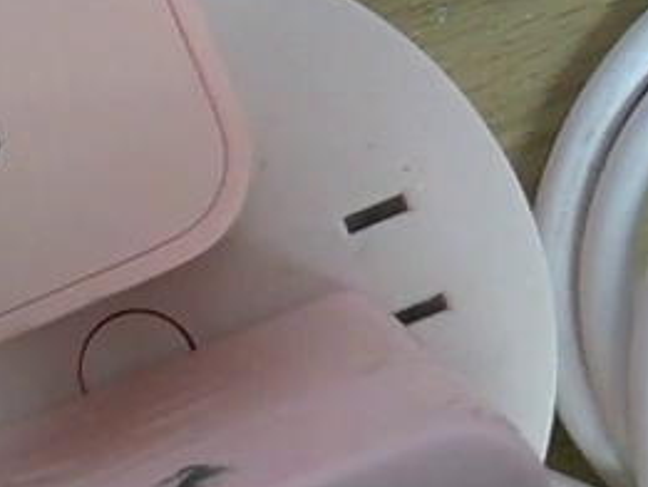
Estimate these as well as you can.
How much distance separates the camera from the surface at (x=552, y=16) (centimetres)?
14.5 centimetres.

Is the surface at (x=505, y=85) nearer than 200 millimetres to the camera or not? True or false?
True.

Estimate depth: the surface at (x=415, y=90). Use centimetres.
11.5 centimetres.

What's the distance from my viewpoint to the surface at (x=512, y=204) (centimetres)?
11.7 centimetres.

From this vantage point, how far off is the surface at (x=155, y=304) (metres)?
0.114 metres.

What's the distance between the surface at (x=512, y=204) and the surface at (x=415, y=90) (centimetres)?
1.8 centimetres.

